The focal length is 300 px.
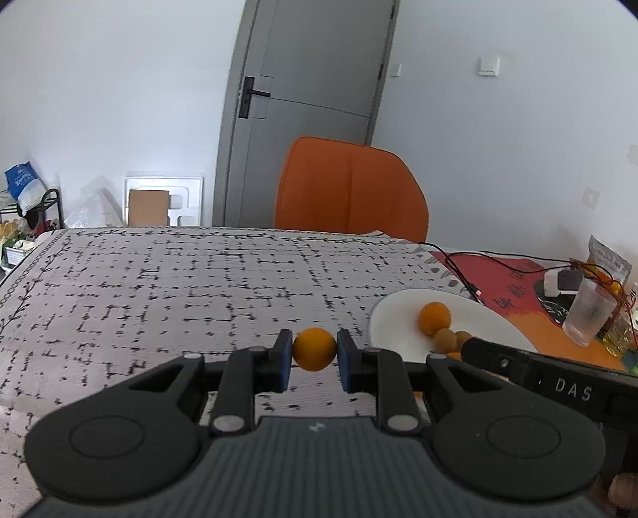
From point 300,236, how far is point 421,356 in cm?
30.2

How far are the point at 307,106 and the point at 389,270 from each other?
4.563 ft

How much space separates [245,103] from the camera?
138.2cm

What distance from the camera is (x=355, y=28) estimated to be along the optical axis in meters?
1.306

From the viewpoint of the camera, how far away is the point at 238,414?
0.063 metres

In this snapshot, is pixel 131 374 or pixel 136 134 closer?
pixel 131 374

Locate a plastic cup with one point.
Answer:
(589, 311)

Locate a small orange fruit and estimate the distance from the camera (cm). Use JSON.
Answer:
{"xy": [315, 348], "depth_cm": 12.8}

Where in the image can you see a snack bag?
(608,259)

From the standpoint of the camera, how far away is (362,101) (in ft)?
5.112

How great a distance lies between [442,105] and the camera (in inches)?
43.04

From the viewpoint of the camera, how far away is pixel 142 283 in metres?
0.300

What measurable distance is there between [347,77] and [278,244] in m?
1.475

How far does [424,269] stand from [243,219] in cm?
140.8

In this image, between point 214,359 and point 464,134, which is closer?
point 214,359

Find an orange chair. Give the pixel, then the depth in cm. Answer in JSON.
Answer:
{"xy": [351, 187], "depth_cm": 81.3}

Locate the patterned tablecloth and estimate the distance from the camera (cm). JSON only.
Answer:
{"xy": [180, 287], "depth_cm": 30.9}

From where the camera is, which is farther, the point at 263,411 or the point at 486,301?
the point at 486,301

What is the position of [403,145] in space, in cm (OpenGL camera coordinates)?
(45.1, 62.4, -139.8)

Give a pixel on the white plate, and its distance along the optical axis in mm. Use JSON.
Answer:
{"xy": [399, 315], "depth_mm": 302}

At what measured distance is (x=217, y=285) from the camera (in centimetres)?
32.6

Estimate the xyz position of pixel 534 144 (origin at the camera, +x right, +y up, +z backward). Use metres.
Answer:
(0.698, 0.391, -0.698)

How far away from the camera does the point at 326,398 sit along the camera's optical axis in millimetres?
222
